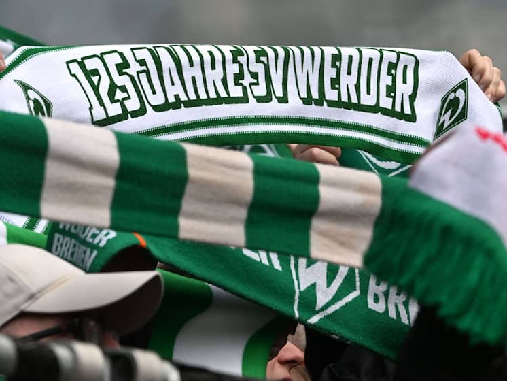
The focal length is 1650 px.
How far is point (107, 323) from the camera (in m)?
2.048
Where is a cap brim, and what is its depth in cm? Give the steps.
Pixel: (106, 299)
Endpoints: (23, 309), (162, 296)
Span in the image = sqrt((162 - 23)^2 + (309 - 296)^2) = 140 px
Physical span: about 17.2 cm
Depth = focal length * physical span / span in the image = 1650 * 17.2 / 140 = 202.7 cm
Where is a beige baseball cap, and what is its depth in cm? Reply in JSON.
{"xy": [54, 289], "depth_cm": 205.2}
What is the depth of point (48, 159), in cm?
189.1
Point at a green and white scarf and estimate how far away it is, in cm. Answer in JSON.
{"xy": [253, 93], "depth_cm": 265.9}
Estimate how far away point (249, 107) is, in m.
2.643
